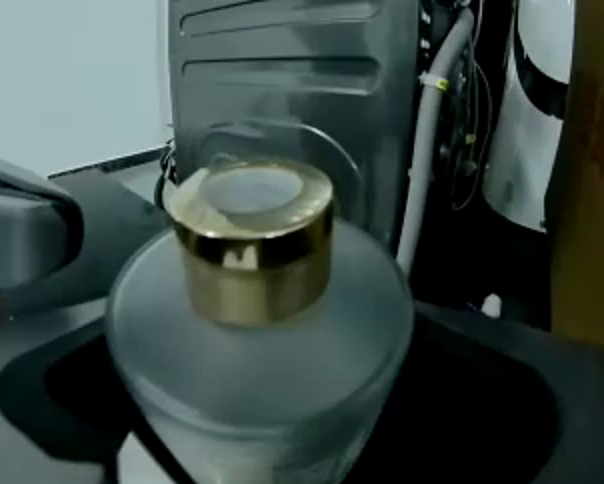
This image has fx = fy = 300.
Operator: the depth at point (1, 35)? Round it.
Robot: 89 cm
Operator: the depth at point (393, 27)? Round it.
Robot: 29 cm
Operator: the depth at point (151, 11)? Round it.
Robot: 150 cm
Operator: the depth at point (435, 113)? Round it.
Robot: 33 cm
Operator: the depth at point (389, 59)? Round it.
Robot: 31 cm
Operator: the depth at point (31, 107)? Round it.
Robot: 122 cm
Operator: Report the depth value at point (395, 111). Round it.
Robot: 34 cm
